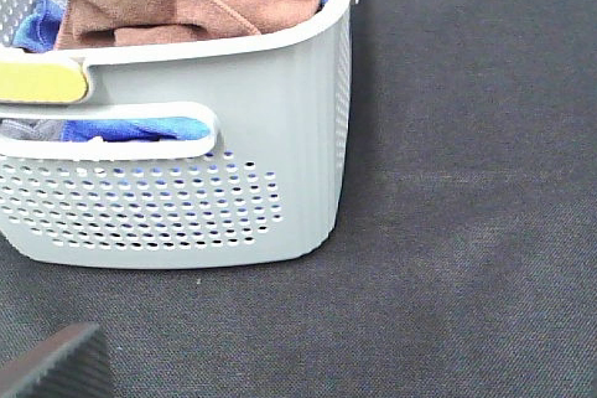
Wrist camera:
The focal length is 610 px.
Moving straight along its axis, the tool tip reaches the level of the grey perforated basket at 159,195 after 23 centimetres.
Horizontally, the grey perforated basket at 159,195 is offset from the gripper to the left.
